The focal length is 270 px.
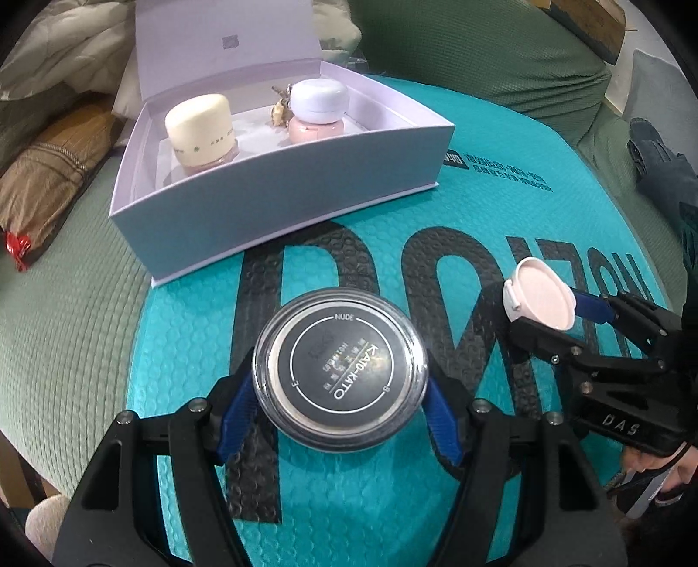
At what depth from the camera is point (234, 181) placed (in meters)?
0.114

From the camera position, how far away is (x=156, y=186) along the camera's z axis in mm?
178

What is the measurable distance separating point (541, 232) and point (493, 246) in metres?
0.080

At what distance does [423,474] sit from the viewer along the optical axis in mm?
96

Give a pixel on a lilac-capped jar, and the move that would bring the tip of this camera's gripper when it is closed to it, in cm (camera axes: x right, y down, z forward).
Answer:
(318, 111), offset (-1.7, -16.7, 5.0)

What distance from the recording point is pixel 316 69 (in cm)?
25.6

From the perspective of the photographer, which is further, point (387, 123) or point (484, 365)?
point (387, 123)

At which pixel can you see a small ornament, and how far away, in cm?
(281, 109), 22.2 cm

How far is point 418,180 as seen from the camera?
0.612 ft

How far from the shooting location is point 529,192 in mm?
235

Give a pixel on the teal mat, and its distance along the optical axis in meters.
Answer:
[501,209], 0.207 meters

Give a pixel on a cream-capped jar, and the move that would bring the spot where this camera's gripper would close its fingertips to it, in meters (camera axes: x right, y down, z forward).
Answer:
[201, 129], offset (-0.099, -0.142, 0.019)

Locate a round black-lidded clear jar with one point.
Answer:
(340, 371)

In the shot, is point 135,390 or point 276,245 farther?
point 276,245

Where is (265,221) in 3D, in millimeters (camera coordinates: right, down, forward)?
(-43, -33, 146)

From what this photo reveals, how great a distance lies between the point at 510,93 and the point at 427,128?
0.548m

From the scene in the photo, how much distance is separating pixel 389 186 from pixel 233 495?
20.2 centimetres

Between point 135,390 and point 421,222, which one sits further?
point 421,222

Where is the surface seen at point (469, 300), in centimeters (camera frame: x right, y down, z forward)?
(8.0, 1.3, 15.3)

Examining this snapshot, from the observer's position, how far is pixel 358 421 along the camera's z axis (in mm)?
77

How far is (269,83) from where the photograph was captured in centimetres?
24.7

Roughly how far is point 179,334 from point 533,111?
795mm

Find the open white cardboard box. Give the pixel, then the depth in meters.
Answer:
[279,204], 0.142 meters
